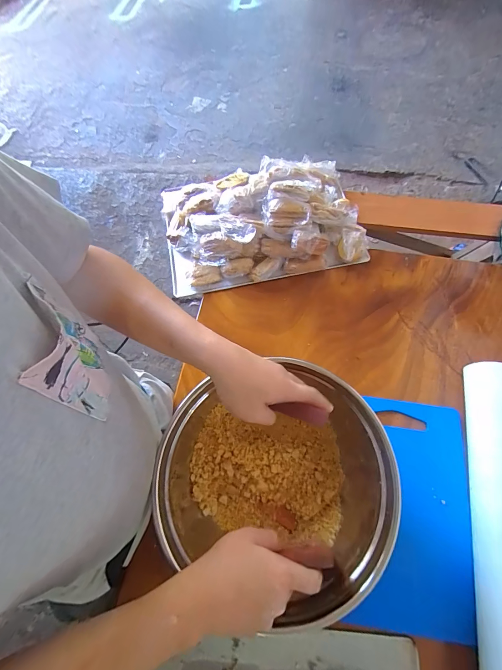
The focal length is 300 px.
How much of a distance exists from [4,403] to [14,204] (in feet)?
0.57

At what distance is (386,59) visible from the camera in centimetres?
196.5

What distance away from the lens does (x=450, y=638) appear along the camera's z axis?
44.3 cm

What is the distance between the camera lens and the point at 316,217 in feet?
2.13

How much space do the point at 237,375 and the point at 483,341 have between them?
0.57 metres

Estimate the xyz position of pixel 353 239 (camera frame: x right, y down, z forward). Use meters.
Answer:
(0.226, -0.210, 0.651)

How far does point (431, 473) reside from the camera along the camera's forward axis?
0.53 m

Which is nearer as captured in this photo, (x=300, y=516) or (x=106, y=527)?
(x=106, y=527)

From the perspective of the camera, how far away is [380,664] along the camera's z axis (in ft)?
1.47

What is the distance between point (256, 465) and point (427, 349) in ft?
1.34

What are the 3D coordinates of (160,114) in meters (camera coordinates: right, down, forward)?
(-0.627, -1.551, 2.108)

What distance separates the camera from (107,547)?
352 millimetres

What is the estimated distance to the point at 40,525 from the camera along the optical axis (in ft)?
0.82

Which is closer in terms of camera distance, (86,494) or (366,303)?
(86,494)

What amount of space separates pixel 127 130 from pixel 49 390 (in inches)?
98.80

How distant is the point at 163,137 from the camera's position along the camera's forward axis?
2078 millimetres

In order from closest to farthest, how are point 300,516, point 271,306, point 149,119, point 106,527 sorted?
point 106,527 → point 300,516 → point 271,306 → point 149,119

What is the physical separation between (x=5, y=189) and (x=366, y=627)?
0.71 metres

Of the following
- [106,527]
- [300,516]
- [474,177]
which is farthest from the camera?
[474,177]

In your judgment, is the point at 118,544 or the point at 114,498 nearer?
the point at 114,498

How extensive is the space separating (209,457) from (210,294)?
0.34 meters

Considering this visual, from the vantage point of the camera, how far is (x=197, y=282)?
67.3 centimetres

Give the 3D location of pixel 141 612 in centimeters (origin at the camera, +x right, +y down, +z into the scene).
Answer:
(-9.4, 24.0, 27.5)
